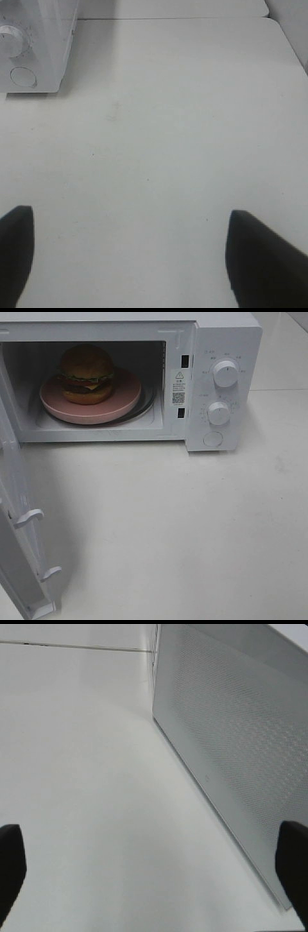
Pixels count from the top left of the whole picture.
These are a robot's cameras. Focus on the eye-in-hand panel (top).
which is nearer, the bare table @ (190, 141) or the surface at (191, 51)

the bare table @ (190, 141)

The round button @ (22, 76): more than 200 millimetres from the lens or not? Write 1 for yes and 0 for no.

1

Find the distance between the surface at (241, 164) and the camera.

439 millimetres

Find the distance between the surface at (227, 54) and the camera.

590 millimetres

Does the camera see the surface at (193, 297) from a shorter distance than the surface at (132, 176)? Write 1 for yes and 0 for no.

1

